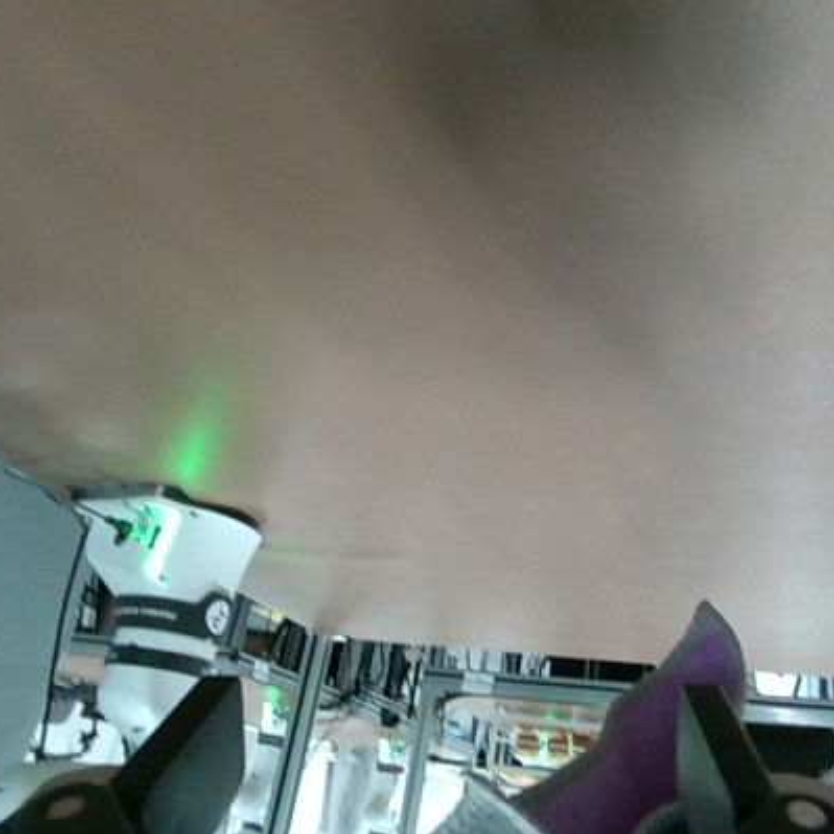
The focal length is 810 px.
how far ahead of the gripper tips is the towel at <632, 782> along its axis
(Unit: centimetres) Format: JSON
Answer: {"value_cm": 4.9}
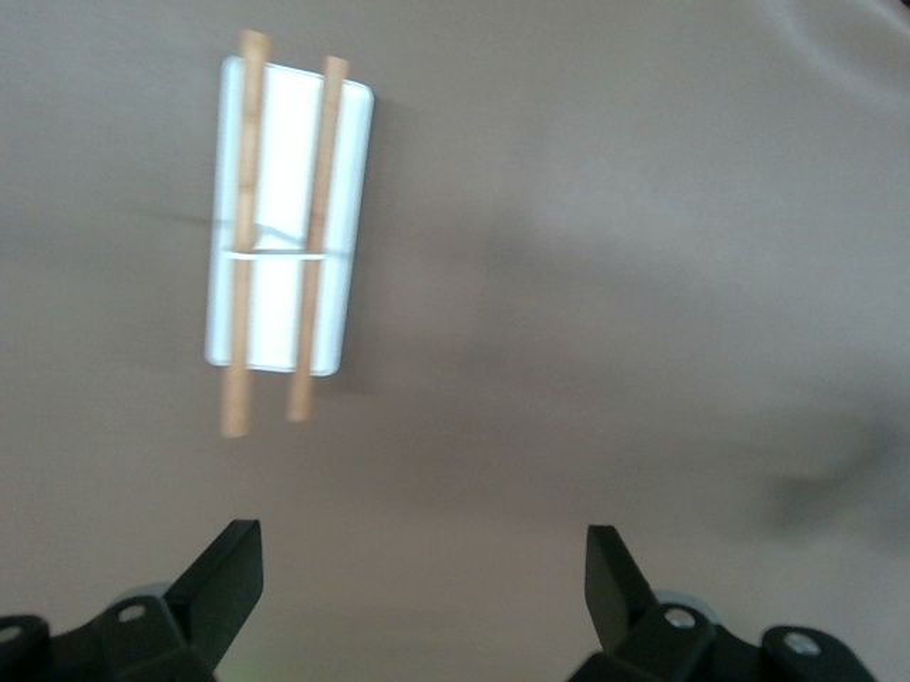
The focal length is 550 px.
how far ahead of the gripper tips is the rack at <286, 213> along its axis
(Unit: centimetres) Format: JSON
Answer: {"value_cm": 28.8}
